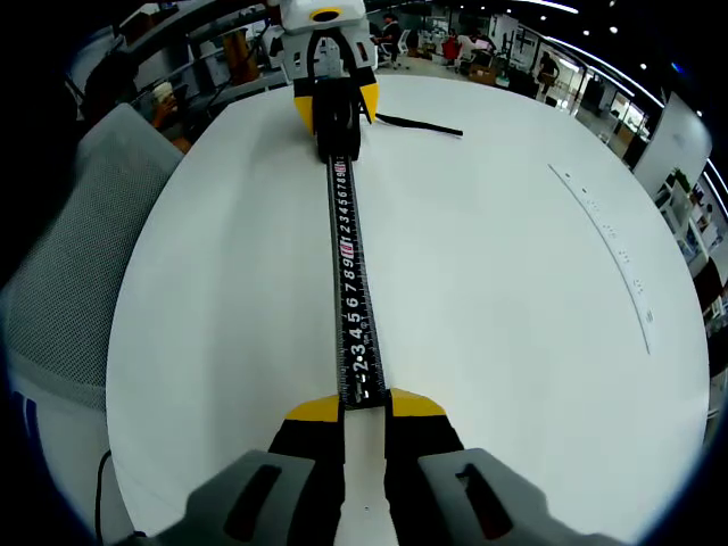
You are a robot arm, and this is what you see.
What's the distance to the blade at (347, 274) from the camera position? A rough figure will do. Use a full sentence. The distance between the lens and the blade at (347, 274) is 0.16 m.
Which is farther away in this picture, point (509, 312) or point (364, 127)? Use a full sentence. Depth comparison of point (509, 312) and point (364, 127): the farther is point (364, 127).
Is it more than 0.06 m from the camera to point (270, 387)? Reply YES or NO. YES.
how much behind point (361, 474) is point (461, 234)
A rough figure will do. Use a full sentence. The camera's distance to point (461, 234) is greater than its distance to point (361, 474) by 0.08 m.
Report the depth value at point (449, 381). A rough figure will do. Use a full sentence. Along the camera's viewing axis, point (449, 381) is 0.13 m out.
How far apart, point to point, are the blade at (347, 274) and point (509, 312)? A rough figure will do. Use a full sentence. The blade at (347, 274) and point (509, 312) are 0.12 m apart.
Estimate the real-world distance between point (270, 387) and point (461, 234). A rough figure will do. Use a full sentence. The estimated distance from point (461, 234) to point (270, 387) is 0.18 m.
